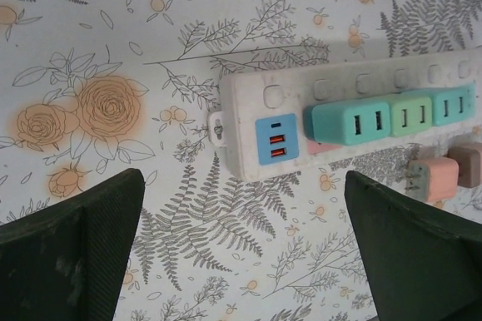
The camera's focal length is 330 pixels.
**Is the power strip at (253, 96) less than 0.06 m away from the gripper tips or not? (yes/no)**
no

